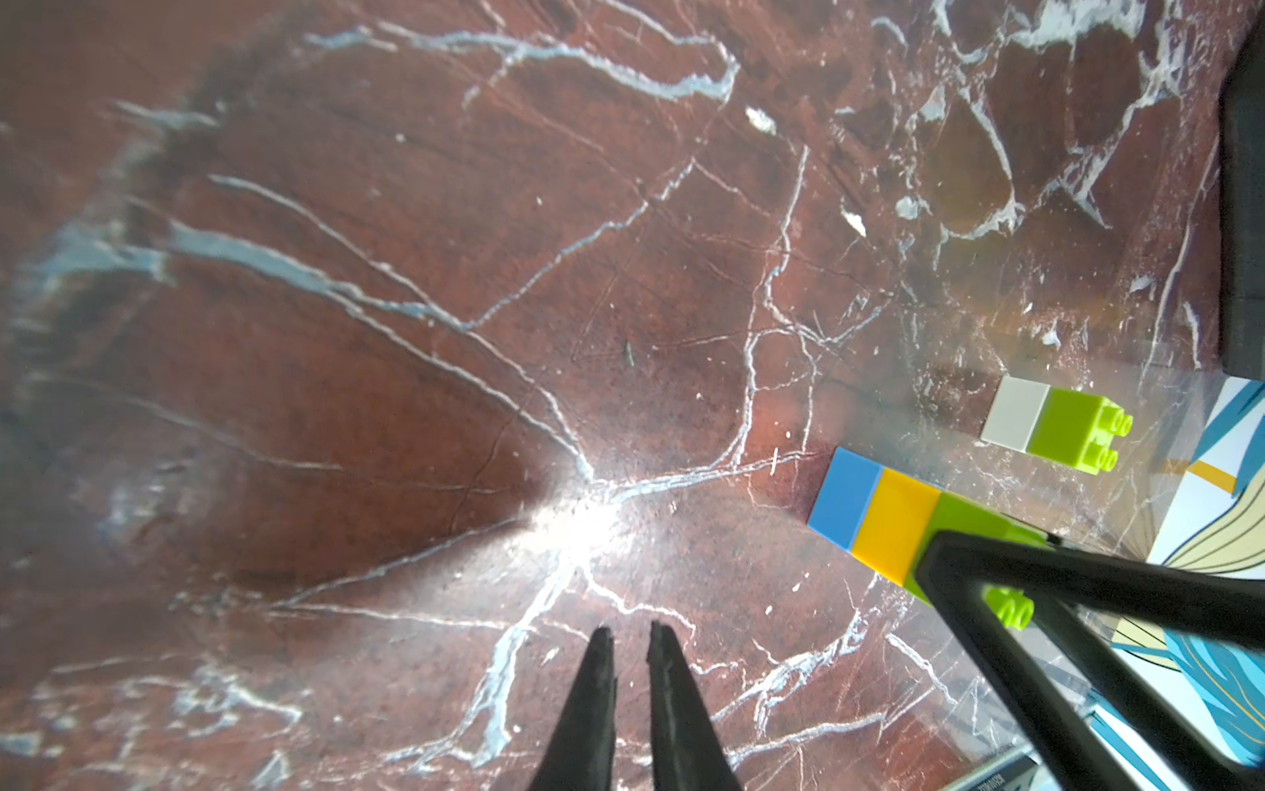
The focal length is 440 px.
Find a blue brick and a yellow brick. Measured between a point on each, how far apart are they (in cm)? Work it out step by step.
Blue brick: pixel (850, 484), depth: about 16.3 cm
Yellow brick: pixel (902, 503), depth: about 15.0 cm
Difference across the image: about 1.2 cm
Depth difference = 16.3 - 15.0 = 1.3 cm
Straight-line distance = sqrt(difference across the image^2 + depth difference^2) = sqrt(1.2^2 + 1.3^2) = 1.8 cm
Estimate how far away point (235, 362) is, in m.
0.080
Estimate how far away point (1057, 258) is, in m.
0.220
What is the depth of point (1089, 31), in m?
0.185
